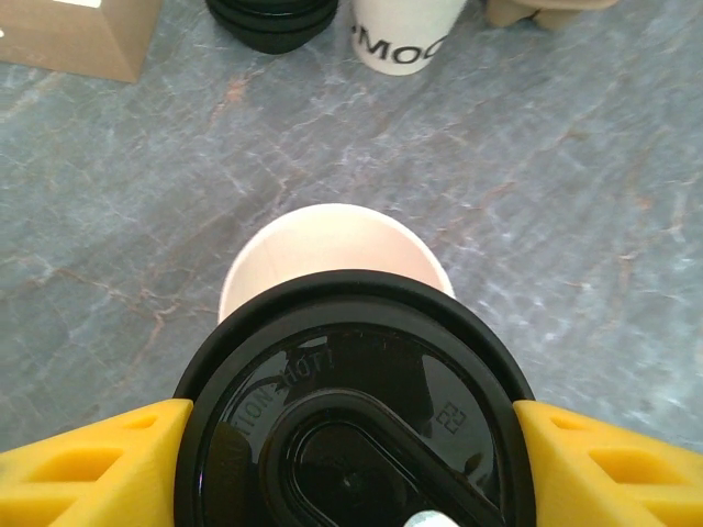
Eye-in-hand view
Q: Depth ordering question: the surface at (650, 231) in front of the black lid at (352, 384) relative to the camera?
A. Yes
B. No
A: B.
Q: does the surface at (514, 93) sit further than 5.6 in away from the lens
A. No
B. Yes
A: B.
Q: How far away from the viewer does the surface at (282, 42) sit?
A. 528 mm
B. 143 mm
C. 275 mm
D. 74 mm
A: C.
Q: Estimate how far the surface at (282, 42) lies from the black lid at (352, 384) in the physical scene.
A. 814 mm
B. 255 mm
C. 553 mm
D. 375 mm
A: B.
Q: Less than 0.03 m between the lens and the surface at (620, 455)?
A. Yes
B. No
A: B.
